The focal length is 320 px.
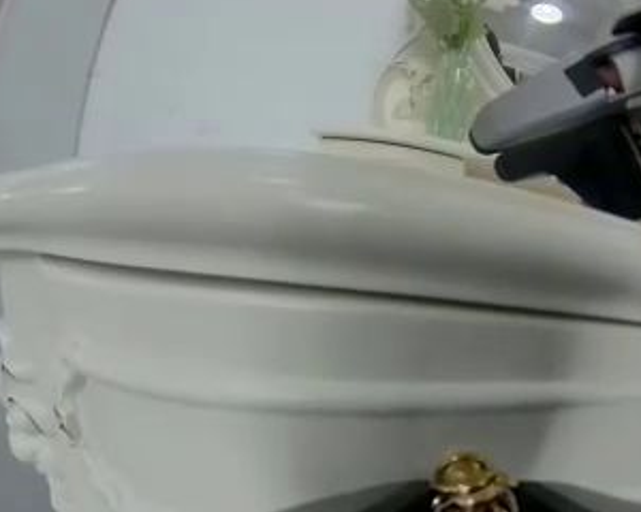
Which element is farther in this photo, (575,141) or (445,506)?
(575,141)

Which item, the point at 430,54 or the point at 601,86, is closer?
the point at 601,86

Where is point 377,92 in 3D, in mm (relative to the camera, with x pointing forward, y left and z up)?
(485, -70, 250)

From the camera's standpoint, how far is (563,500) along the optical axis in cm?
5.1

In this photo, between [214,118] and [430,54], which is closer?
[430,54]

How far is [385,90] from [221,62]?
31.7 cm

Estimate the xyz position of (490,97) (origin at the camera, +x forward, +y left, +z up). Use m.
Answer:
(0.425, -0.228, 0.251)

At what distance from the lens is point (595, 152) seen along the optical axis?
142 mm

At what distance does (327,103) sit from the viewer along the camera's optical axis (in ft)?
1.744

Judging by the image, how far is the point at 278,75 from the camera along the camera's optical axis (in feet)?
1.840

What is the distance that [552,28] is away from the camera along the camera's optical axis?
425mm

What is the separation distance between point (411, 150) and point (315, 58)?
299mm

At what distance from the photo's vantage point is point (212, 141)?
610mm

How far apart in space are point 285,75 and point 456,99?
31.6cm

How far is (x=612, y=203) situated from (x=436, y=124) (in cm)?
25.6

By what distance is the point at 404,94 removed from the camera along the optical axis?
468mm

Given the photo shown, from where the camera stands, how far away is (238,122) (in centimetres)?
59.1
